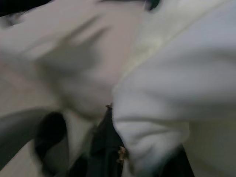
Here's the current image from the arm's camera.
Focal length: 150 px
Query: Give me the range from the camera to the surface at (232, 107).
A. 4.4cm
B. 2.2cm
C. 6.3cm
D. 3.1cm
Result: C.
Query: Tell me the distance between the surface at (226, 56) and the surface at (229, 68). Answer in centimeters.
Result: 0.5cm
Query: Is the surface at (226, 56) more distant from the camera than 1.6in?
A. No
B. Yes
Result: B.
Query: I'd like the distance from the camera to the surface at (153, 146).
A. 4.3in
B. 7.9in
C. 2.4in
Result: C.
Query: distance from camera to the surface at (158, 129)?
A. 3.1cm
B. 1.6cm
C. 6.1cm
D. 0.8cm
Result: C.
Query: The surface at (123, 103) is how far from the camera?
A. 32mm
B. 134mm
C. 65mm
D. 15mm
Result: C.
